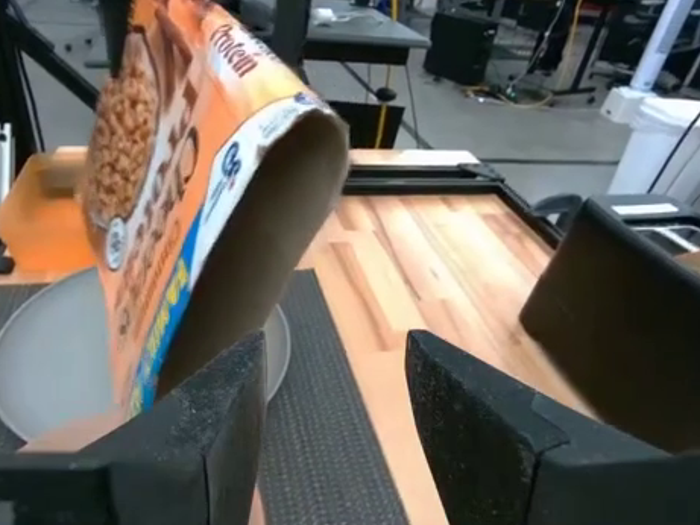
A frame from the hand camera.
The spot at pixel (122, 242) is at a depth of 33 centimetres.
Between the spot at pixel (456, 396) and the spot at pixel (570, 157), the one that lies farther from the camera is the spot at pixel (570, 157).
The distance between the lens and the spot at pixel (460, 462) is 8 centimetres.
